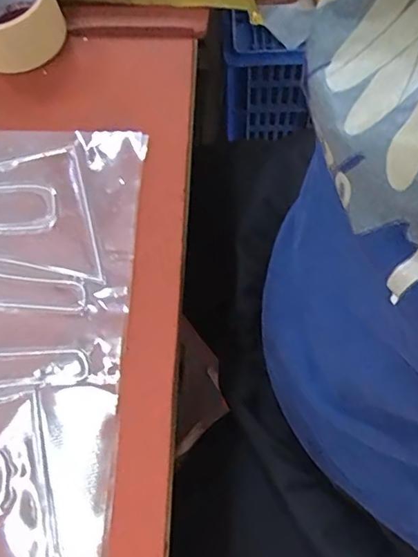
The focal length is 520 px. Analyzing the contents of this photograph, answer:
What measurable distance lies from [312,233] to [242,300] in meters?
0.151

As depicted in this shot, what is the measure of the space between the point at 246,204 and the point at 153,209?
0.137 metres

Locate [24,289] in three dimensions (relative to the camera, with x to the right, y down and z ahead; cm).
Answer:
(-13.4, 0.8, 38.5)

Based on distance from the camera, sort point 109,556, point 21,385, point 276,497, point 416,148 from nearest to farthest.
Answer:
point 416,148, point 109,556, point 21,385, point 276,497

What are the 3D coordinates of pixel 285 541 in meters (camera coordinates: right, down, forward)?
(0.061, 0.207, 0.431)

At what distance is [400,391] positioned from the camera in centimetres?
25.1

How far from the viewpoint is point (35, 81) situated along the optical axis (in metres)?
0.473

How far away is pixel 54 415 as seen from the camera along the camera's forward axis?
0.352 metres

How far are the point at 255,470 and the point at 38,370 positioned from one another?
20.0 centimetres

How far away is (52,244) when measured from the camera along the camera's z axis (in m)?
0.401

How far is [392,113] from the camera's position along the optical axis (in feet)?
0.607

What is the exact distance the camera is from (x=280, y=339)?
1.280 ft

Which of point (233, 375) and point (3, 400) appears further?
point (233, 375)

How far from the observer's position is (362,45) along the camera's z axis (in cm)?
19.7

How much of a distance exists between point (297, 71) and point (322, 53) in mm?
744

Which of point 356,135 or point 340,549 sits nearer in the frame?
point 356,135

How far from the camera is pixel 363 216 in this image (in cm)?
19.6

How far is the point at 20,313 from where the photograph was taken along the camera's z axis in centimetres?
38.2

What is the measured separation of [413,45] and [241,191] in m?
0.333

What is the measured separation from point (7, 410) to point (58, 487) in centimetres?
6.0

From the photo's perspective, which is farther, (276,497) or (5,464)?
(276,497)

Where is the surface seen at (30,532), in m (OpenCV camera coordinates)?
(-0.108, 0.153, 0.331)

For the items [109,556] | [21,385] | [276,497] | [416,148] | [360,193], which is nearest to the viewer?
[416,148]
